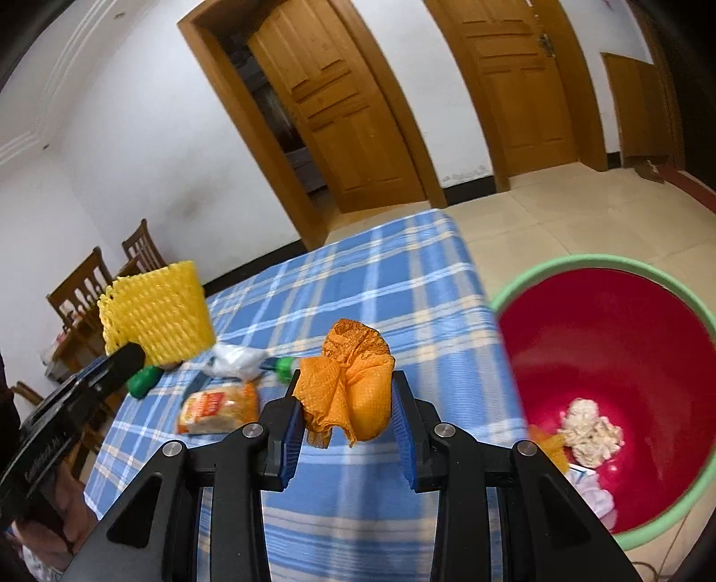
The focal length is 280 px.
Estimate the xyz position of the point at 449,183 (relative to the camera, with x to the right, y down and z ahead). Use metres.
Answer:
(0.591, -0.742, 1.478)

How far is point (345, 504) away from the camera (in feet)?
0.410

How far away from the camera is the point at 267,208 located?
1.717 metres

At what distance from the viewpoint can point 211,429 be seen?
0.663 ft

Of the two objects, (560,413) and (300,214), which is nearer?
(560,413)

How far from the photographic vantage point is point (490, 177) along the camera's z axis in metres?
1.401

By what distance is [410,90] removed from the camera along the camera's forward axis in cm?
113.3

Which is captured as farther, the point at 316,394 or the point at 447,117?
the point at 447,117

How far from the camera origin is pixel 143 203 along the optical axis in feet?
5.452

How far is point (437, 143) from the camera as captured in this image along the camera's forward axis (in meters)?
1.324

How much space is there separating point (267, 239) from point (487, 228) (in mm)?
1437

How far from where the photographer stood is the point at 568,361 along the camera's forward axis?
243mm

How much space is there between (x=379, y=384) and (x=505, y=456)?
56mm

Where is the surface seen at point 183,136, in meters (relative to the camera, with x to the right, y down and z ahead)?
(-1.134, -1.144, 1.347)

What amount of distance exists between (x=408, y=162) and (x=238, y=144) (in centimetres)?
110.2

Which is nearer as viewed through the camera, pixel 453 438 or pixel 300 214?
pixel 453 438

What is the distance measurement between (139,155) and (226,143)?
0.821 meters
